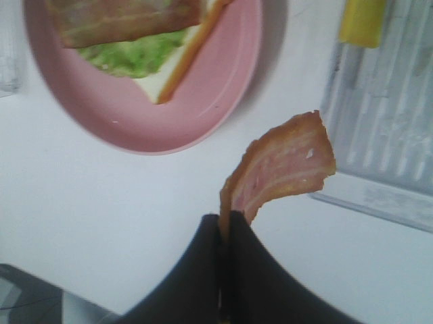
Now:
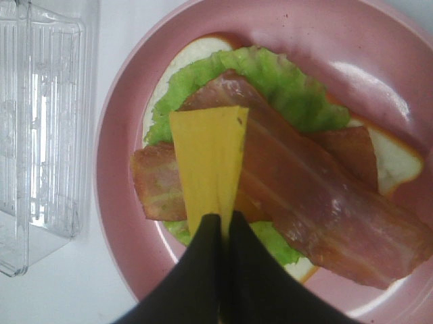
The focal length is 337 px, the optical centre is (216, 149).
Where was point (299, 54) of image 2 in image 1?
out of view
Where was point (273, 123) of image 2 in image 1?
out of view
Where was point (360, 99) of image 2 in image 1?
out of view
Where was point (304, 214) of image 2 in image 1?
[162, 24]
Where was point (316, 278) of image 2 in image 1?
[184, 87]
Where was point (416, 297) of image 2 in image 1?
[235, 83]
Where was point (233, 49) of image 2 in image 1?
out of view
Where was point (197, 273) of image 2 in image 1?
on the gripper
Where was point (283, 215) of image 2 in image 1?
[150, 26]
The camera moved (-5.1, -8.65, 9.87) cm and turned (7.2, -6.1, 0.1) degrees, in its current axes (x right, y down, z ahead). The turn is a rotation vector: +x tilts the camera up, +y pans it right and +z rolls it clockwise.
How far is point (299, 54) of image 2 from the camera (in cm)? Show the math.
Match in image 1: out of view, so can't triangulate
Depth ≈ 17.4 cm
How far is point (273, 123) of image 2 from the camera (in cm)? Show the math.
Match in image 1: out of view, so can't triangulate
Depth ≈ 15.0 cm
